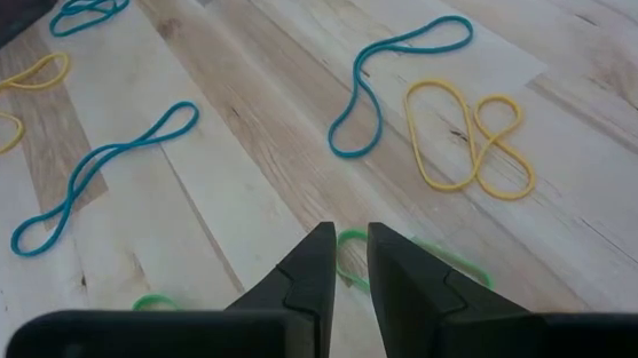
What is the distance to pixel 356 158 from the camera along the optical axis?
21.9cm

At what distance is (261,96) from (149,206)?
102mm

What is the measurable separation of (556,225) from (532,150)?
0.141 feet

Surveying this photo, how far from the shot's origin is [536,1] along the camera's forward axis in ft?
0.810

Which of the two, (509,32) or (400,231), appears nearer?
(400,231)

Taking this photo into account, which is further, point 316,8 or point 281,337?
point 316,8

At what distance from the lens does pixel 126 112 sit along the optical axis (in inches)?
10.73

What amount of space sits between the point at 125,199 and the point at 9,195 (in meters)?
0.096

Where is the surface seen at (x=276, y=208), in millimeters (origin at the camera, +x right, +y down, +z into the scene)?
(-24, 17, 213)

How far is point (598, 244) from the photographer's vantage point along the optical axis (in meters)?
0.174

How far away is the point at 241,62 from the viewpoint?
10.78 inches

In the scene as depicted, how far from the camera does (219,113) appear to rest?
10.02 inches

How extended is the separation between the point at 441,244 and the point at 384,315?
0.108m

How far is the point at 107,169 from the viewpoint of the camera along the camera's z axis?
0.251 m

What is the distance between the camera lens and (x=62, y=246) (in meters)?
0.229

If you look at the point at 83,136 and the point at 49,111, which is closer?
the point at 83,136

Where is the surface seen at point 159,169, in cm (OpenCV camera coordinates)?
(-10.4, -0.6, 24.2)

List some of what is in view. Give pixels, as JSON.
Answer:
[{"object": "green band", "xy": [473, 269]}]
